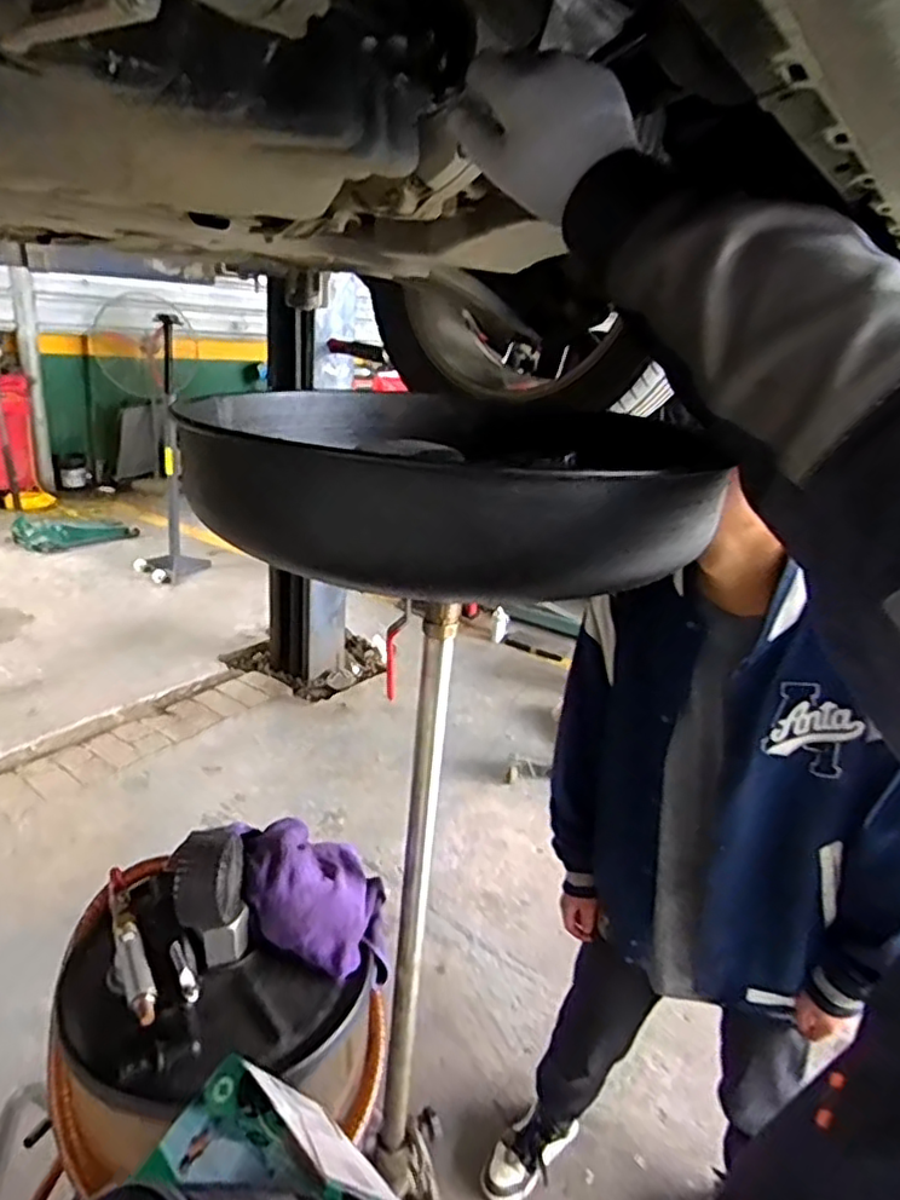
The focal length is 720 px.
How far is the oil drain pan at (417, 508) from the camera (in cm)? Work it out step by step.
Opposite edges: (181, 486), (722, 504)
Physical size ≈ 40.8 cm
Apparent size = √((722 − 181)² + (504 − 486)²) = 541 px
Depth = focal length × physical size / apparent size = 720 × 40.8 / 541 = 54.3 cm
